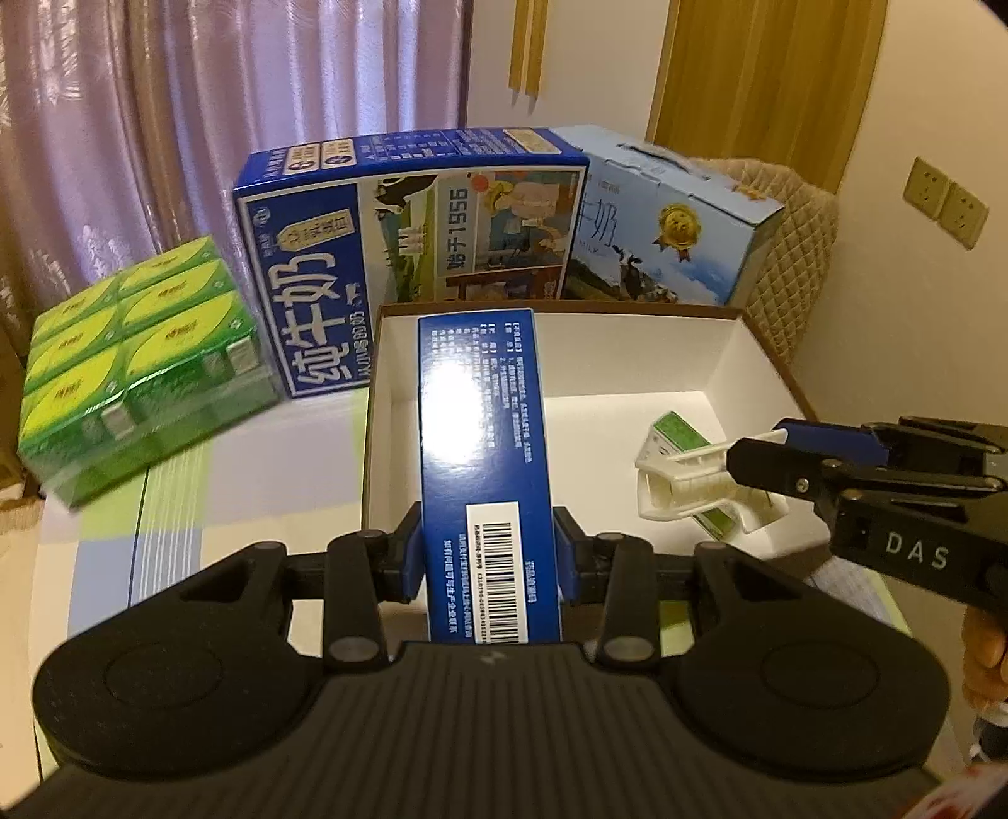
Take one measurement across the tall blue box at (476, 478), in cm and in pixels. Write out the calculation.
True size: about 3.8 cm
Endpoints: (420, 481), (549, 475)
Size in the image = sqrt((549 - 420)^2 + (481 - 475)^2) = 129 px
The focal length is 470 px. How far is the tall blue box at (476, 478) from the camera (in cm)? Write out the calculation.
Depth = focal length * true size / size in the image = 470 * 3.8 / 129 = 13.8 cm
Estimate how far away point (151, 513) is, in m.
0.339
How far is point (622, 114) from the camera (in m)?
0.551
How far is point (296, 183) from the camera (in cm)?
29.1
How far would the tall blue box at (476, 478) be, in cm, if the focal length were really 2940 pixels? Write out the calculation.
Depth = focal length * true size / size in the image = 2940 * 3.8 / 129 = 86.6 cm
